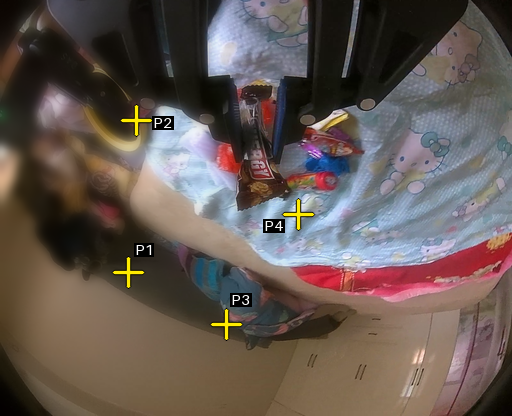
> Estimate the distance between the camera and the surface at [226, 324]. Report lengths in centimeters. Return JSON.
{"estimate_cm": 178.0}
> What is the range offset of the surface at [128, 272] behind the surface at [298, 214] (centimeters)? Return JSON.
{"estimate_cm": 90.8}
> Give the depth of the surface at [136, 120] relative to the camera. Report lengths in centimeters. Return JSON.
{"estimate_cm": 16.3}
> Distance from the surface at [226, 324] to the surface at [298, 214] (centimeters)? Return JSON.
{"estimate_cm": 187.9}
